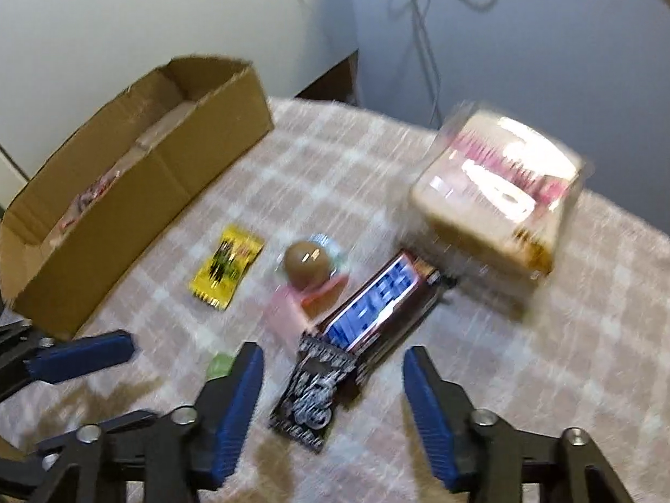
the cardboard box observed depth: 0.16m
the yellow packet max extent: 0.05m
